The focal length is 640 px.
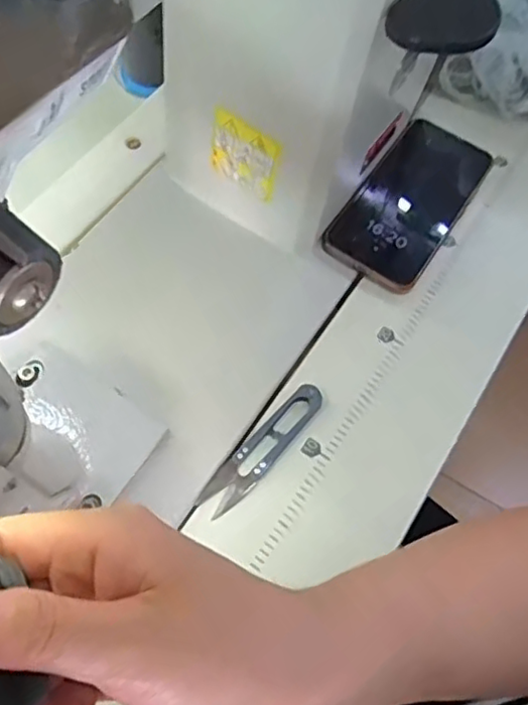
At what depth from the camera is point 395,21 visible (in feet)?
0.978

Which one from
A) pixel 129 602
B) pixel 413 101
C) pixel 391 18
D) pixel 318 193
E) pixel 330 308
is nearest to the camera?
pixel 129 602

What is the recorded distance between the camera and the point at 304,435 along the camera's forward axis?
42.1 centimetres

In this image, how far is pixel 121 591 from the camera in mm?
208

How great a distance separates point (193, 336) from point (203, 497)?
0.112 m

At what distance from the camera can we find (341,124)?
355 mm

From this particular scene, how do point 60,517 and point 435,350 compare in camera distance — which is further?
point 435,350

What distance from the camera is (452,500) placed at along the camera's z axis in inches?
44.77

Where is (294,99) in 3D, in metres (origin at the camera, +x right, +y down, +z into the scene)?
(0.017, -0.141, 0.350)

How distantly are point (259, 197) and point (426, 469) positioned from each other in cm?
21.0

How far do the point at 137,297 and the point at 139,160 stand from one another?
4.50 inches

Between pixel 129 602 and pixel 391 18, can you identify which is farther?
pixel 391 18

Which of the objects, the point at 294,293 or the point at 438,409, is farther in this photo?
the point at 294,293

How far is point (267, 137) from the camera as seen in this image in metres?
0.387

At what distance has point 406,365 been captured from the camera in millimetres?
439

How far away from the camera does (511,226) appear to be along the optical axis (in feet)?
1.681

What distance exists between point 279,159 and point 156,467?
0.207m

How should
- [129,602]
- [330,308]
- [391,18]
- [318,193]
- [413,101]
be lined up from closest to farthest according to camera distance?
1. [129,602]
2. [391,18]
3. [318,193]
4. [330,308]
5. [413,101]

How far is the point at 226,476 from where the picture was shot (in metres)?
0.408

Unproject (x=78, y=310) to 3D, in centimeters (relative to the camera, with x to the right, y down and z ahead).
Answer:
(-12.7, -2.9, 44.0)

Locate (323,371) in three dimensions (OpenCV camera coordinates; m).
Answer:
(0.041, 0.012, 0.439)

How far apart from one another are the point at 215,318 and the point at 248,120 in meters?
0.141

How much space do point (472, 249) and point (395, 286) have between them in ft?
0.251
